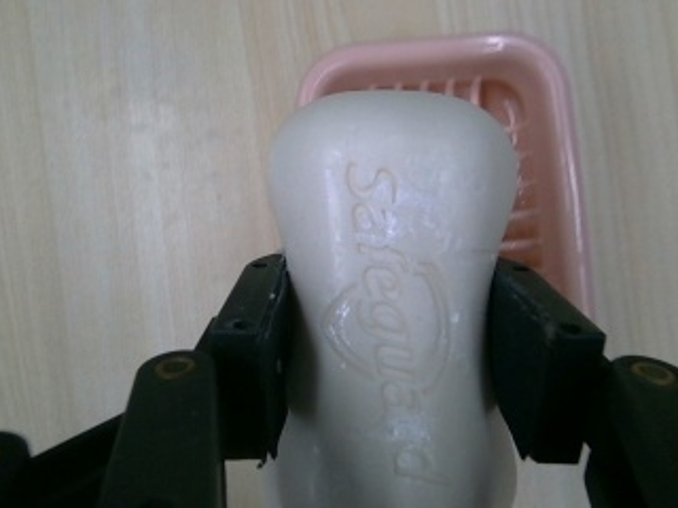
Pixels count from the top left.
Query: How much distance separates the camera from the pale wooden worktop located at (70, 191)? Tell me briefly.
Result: In camera coordinates, the pale wooden worktop located at (70, 191) has a depth of 174 mm.
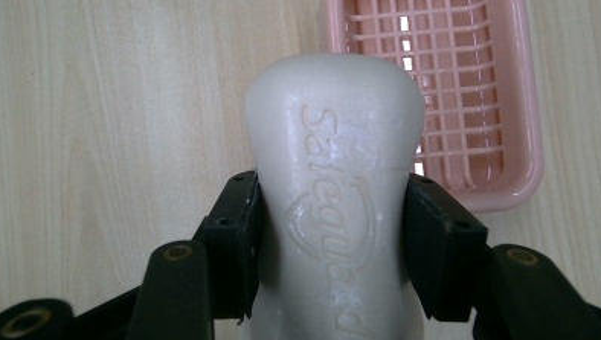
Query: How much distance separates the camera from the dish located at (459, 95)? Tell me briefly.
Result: In camera coordinates, the dish located at (459, 95) has a depth of 162 mm.
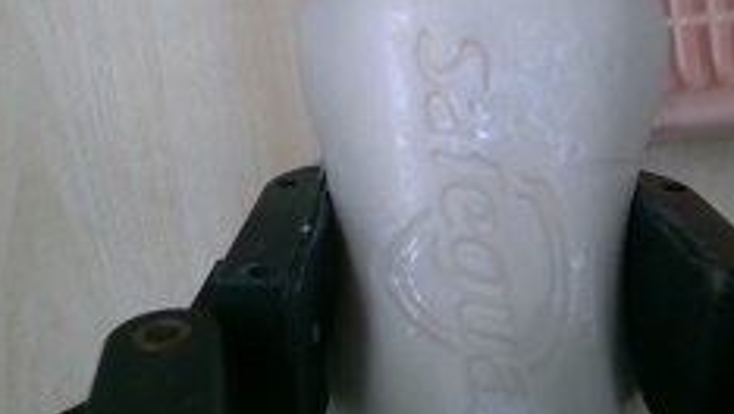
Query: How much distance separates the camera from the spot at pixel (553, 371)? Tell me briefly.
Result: In camera coordinates, the spot at pixel (553, 371) has a depth of 72 mm.
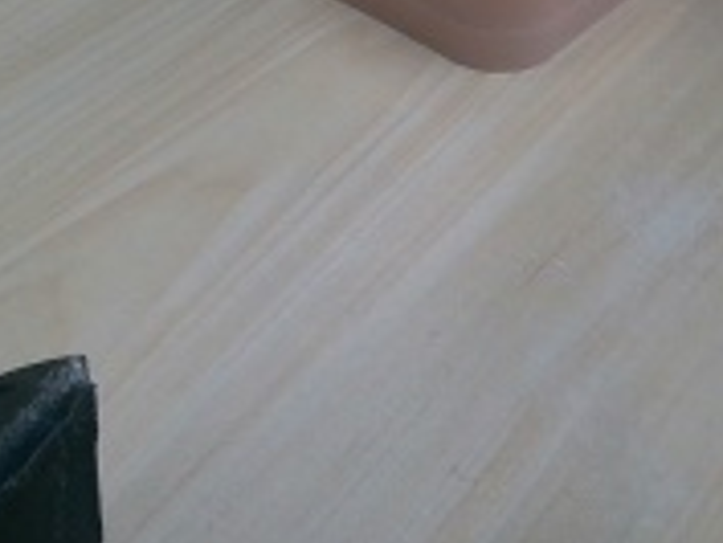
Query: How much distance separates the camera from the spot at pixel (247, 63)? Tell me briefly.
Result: In camera coordinates, the spot at pixel (247, 63) has a depth of 267 mm.
